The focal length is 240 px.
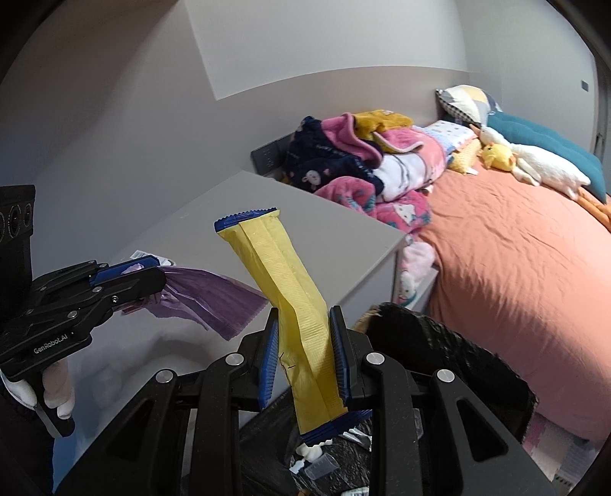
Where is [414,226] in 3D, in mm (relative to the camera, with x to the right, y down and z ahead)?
(304, -85, 608)

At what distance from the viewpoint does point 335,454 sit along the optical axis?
1.096 feet

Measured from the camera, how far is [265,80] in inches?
20.26

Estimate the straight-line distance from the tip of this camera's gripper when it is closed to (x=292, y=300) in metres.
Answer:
0.028

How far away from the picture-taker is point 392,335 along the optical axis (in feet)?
1.128

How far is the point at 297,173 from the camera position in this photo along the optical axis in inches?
23.38

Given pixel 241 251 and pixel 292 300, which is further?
pixel 241 251

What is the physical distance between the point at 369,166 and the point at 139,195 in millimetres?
569

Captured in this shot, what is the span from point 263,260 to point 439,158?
0.895 m

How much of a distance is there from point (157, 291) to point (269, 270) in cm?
8.4

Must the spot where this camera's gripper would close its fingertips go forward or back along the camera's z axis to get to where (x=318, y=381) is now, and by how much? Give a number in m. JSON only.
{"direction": "back", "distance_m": 0.038}

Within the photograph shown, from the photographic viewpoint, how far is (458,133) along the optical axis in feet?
3.251

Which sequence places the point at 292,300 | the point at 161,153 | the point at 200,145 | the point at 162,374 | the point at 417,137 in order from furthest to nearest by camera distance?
the point at 417,137 > the point at 200,145 > the point at 161,153 > the point at 292,300 > the point at 162,374

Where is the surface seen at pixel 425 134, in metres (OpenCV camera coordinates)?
(0.470, -0.483, 0.747)

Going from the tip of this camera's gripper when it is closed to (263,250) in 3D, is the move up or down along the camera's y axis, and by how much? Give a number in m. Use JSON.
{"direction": "up", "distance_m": 0.040}

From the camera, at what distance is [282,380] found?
0.262 metres

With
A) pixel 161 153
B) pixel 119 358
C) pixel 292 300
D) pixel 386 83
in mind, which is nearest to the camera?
pixel 292 300

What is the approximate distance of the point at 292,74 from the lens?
0.549m

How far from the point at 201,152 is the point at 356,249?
471 millimetres

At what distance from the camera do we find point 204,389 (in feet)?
0.200

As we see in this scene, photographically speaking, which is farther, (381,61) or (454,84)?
(454,84)

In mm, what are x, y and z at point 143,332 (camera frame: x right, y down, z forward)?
(-247, 115, 280)

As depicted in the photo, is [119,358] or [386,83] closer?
[119,358]

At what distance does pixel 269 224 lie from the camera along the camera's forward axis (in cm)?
14.3

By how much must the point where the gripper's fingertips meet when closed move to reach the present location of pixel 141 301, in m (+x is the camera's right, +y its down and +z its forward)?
(-0.118, -0.004, 0.006)

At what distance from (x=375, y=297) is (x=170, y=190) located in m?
0.531

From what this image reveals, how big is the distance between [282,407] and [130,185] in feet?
1.846
